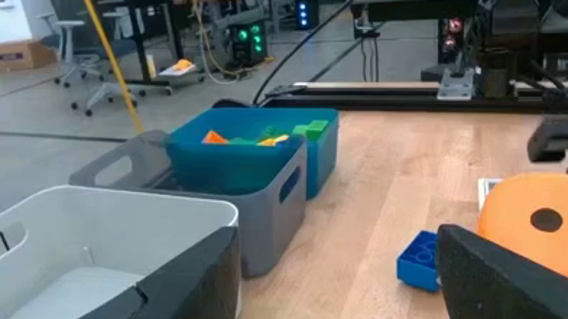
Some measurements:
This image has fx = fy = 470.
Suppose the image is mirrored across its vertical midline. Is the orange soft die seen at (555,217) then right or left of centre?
left
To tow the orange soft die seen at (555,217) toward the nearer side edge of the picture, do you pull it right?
yes
